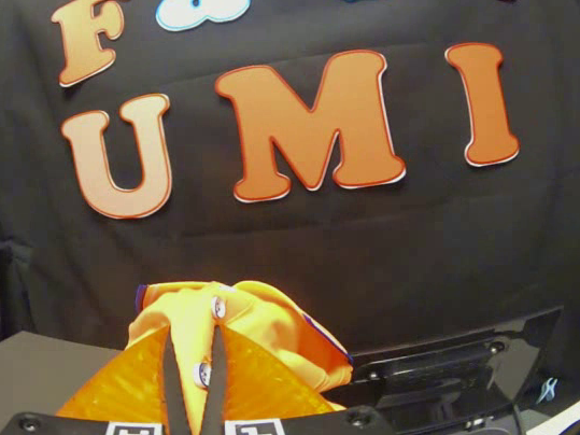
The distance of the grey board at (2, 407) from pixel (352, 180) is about 77.4 centimetres.
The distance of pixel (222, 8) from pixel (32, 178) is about 72.4 centimetres.
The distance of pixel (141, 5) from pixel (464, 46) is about 82.3 centimetres.
